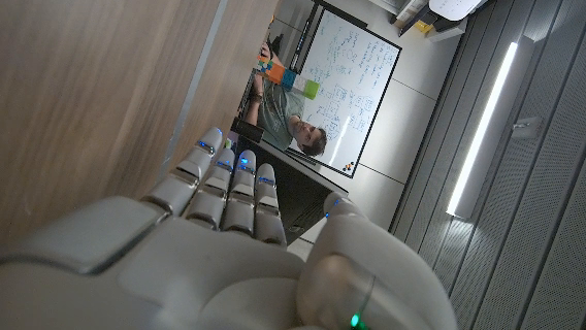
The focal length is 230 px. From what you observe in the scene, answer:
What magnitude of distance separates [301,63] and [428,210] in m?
1.61

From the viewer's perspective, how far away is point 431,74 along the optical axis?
2360 mm

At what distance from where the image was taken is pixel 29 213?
0.11 meters

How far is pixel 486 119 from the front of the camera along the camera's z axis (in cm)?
158.1

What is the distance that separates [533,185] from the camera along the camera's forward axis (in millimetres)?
1249

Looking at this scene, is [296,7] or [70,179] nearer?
[70,179]

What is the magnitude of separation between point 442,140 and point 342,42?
1.20 metres

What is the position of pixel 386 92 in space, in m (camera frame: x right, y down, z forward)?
(0.928, -0.661, 2.342)

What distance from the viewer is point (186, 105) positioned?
0.24 metres

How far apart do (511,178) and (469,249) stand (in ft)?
1.49

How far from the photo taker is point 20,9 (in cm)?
8.6

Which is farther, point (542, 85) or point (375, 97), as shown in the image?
point (375, 97)

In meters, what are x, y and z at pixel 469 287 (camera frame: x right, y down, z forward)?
(1.052, 0.675, 1.328)

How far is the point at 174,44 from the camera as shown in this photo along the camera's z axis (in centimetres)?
18.8

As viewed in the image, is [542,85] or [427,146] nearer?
[542,85]

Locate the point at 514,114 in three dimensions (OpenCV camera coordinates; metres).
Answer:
(1.437, -0.295, 1.524)

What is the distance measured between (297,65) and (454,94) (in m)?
1.46

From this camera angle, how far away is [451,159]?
1882 mm

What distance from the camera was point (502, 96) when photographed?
1569 mm

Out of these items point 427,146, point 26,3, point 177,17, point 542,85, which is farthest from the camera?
point 427,146

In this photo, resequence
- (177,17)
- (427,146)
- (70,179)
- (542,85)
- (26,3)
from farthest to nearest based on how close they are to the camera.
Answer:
(427,146) → (542,85) → (177,17) → (70,179) → (26,3)

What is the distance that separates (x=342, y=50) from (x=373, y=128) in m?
0.74

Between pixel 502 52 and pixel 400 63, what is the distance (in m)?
0.77
